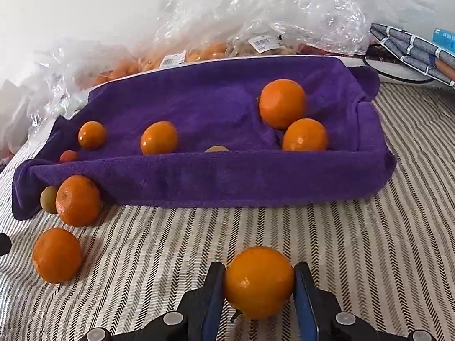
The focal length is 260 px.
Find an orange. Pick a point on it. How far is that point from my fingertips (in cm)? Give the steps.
Where the fingertips would meet: at (261, 275), depth ≈ 12.9 cm
Orange: at (258, 282), depth ≈ 10.3 cm
Ahead = object depth - fingertip depth = 10.3 - 12.9 = -2.6 cm
Right of the fingertips ≈ -0.1 cm
Down from the fingertips ≈ -0.4 cm
Straight-line distance = √(ahead² + right² + down²) = √((-2.6)² + (-0.1)² + (-0.4)²) = 2.6 cm
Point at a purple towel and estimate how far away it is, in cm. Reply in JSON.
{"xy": [237, 175], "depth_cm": 15.5}
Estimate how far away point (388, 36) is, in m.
0.276
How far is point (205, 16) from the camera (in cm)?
36.2
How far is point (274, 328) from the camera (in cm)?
11.5
